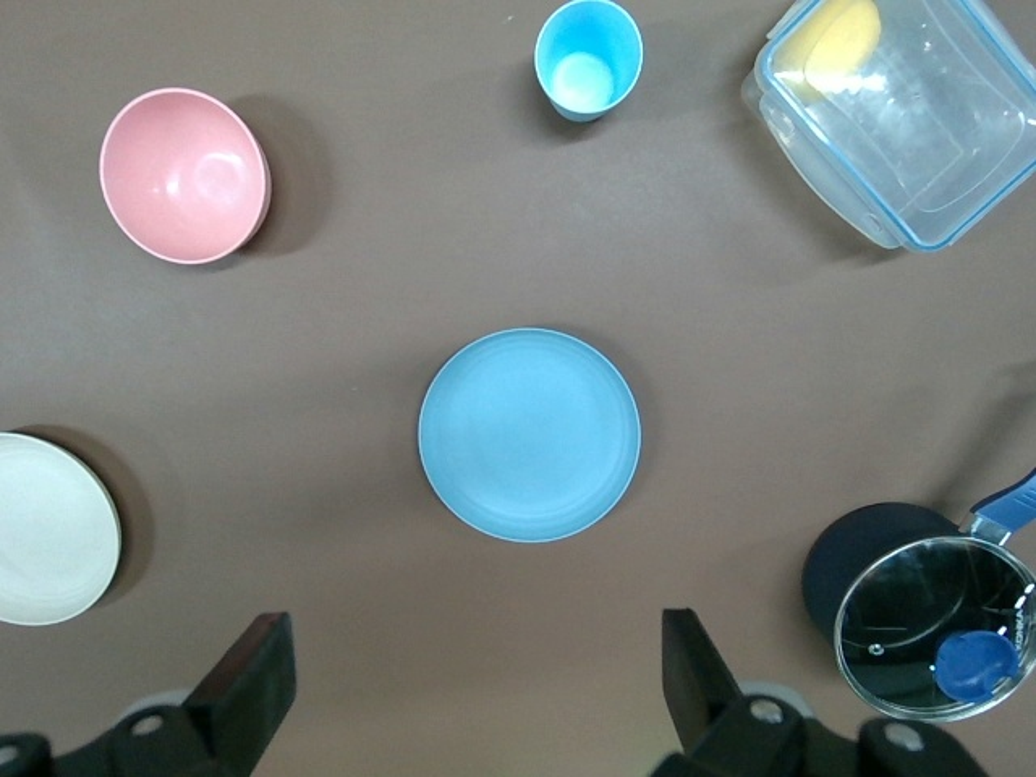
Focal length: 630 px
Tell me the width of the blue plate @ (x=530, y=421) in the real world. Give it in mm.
201mm
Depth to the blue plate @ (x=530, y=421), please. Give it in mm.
579mm
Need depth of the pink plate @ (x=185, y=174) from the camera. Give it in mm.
537mm
